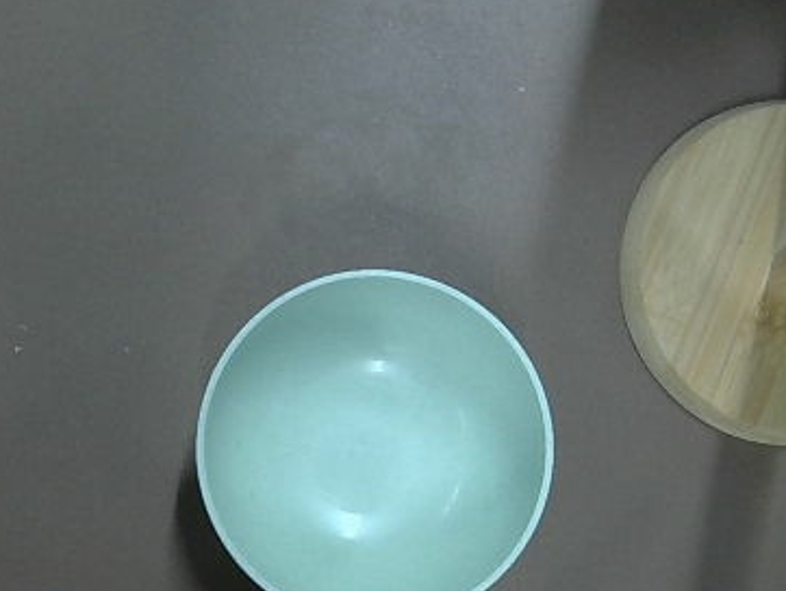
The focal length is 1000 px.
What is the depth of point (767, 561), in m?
0.439
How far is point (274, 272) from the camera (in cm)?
43.3
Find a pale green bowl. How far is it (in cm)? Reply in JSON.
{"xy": [374, 453], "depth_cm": 42.3}
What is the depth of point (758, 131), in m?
0.435
